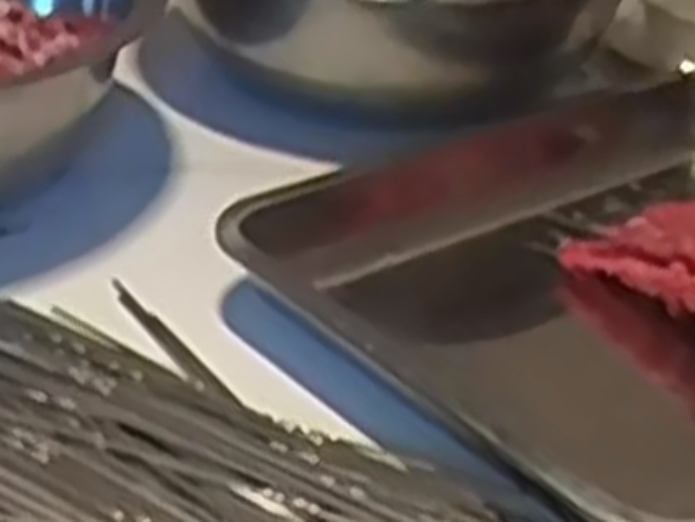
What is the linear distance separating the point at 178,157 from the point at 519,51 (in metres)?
0.21

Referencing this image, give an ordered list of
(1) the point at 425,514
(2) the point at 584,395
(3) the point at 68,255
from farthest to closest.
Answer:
(3) the point at 68,255, (2) the point at 584,395, (1) the point at 425,514

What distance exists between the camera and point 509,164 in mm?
869

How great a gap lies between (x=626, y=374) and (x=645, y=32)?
0.40 metres

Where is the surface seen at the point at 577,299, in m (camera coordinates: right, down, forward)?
(0.121, 0.021, 0.740)

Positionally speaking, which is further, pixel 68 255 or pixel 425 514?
pixel 68 255

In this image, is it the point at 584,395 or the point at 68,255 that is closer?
the point at 584,395

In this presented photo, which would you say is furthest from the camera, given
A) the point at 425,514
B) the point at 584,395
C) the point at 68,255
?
the point at 68,255

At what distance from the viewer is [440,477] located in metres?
0.56

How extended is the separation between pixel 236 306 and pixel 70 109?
147 mm

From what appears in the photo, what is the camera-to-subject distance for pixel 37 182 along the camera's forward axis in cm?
71.3

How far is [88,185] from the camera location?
82.5 centimetres

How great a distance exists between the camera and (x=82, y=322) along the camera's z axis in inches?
25.38

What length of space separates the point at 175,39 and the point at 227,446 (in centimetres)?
42.1

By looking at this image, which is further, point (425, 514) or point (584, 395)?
point (584, 395)

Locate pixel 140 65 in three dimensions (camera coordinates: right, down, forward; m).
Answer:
(-0.139, -0.131, 0.931)

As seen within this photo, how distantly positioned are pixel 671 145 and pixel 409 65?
199 mm

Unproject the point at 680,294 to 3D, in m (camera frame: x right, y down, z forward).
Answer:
(0.162, 0.017, 0.690)

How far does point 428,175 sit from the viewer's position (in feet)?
2.75

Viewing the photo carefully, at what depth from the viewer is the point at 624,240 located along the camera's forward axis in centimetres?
72.8

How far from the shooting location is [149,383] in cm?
60.1

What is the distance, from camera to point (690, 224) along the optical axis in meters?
0.76

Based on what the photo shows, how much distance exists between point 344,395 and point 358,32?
28.2 centimetres
